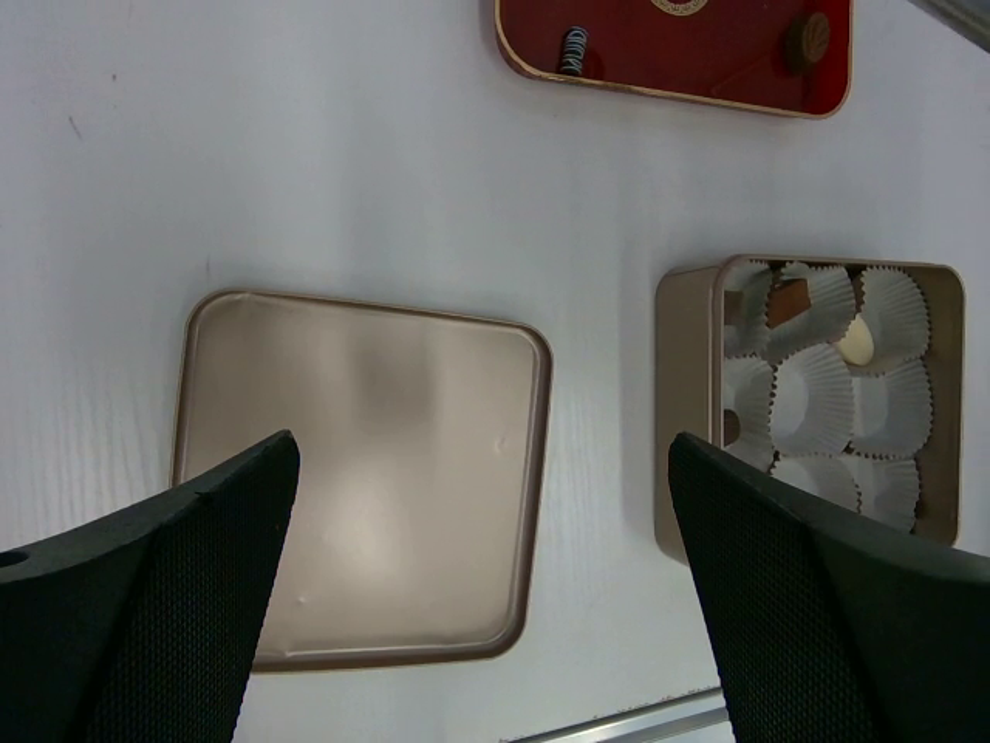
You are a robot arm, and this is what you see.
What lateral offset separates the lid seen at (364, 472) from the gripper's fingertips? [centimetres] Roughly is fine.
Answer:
From here, 6 centimeters left.
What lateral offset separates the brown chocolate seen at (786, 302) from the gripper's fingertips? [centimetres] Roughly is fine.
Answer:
19 centimeters right, approximately.
